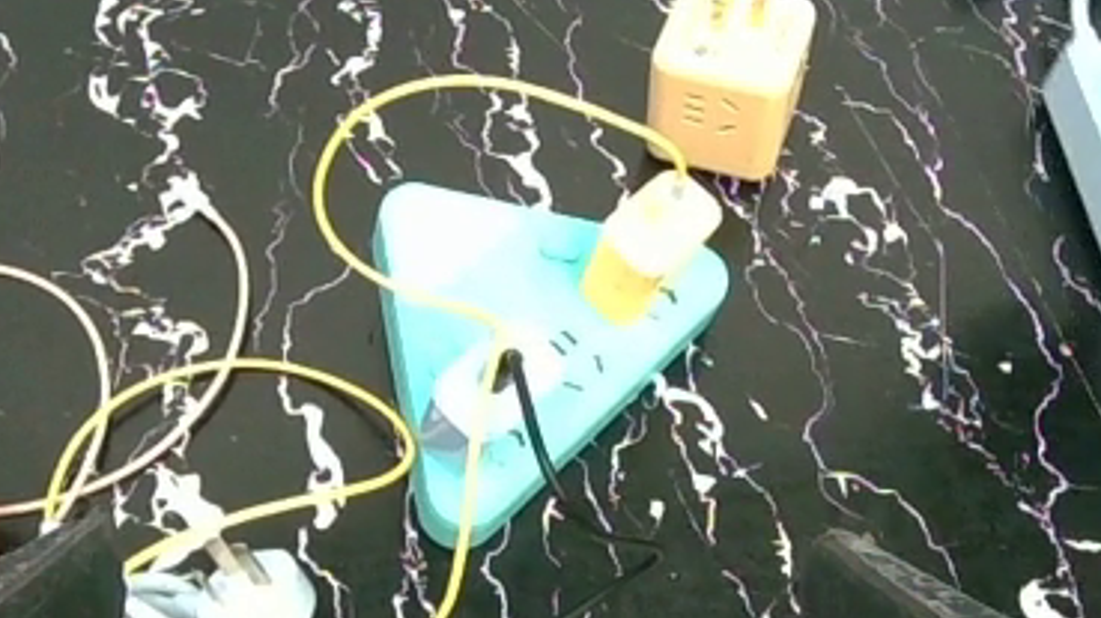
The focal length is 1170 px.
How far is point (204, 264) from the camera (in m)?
0.486
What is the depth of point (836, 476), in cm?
43.6
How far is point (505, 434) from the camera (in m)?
0.363
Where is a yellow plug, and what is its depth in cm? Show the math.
Position in the image: (732, 49)
Edges: (656, 57), (797, 92)
Size in pixels = sqrt((797 - 656)**2 + (92 - 57)**2) = 145 px
Physical size ~ 5.8 cm
Distance = focal length * physical size / size in pixels = 1170 * 5.8 / 145 = 46.8 cm
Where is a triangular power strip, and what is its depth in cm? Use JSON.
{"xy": [499, 258], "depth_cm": 43.2}
